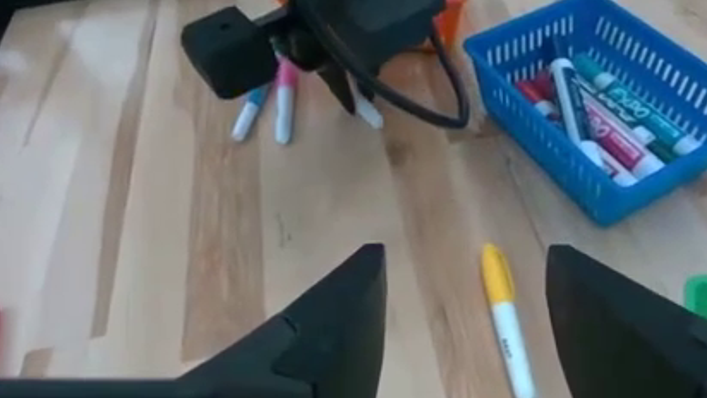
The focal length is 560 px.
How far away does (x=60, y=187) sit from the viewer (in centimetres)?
41.0

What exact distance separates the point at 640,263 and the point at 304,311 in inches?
11.19

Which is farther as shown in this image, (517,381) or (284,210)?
(284,210)

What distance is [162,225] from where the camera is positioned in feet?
1.231

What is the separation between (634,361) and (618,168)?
0.923 feet

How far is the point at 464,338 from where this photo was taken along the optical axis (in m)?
0.296

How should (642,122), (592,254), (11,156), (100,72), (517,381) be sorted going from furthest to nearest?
1. (100,72)
2. (11,156)
3. (642,122)
4. (592,254)
5. (517,381)

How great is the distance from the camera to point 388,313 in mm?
312

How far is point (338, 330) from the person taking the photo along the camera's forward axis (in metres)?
0.072

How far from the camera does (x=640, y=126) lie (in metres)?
0.339

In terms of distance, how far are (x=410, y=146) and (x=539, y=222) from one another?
0.104 metres

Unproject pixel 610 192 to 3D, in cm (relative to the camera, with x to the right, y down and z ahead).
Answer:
(13.4, -0.3, 27.8)

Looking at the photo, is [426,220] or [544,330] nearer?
[544,330]

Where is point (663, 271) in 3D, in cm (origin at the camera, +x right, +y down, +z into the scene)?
(17.4, 4.1, 29.8)

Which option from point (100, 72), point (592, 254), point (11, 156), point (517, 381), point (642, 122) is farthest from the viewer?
point (100, 72)

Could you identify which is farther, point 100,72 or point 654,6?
point 100,72

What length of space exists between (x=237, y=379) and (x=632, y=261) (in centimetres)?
29.9

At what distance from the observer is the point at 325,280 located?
0.296 ft

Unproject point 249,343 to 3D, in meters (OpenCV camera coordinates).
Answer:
(-0.012, 0.017, 0.070)

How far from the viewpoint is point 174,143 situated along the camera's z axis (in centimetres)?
42.0

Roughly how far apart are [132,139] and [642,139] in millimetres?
357

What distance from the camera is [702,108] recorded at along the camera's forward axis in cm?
32.1

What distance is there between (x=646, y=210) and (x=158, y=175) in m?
0.323
